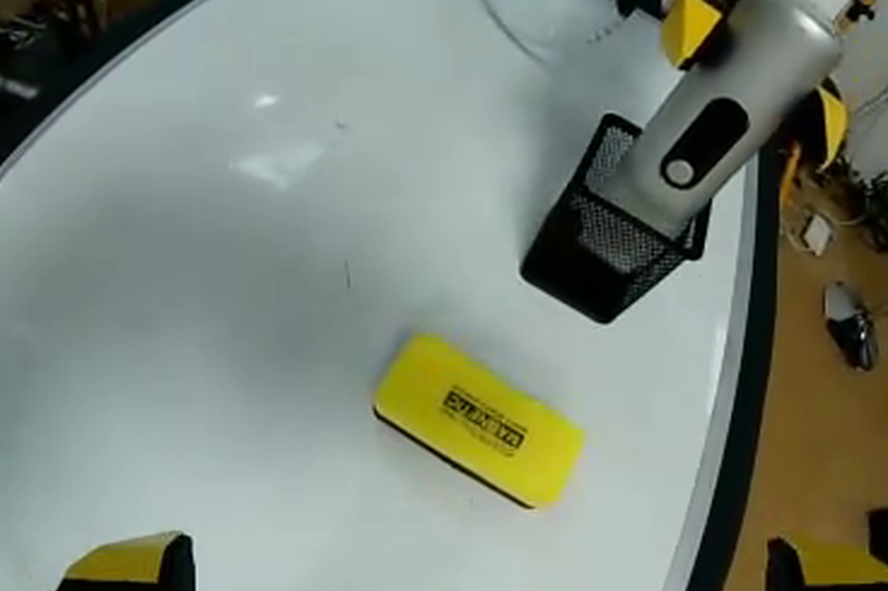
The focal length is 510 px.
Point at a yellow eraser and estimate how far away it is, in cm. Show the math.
Pixel: (437, 396)
Edge pixels: (390, 365), (567, 478)
Apparent span = √((567 - 390)² + (478 - 365)²) = 210 px
Actual span ≈ 11.0 cm
Depth = focal length × actual span / apparent span = 510 × 11.0 / 210 = 26.7 cm
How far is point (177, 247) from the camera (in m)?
0.277
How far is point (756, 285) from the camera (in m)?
0.396
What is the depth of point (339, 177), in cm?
32.7
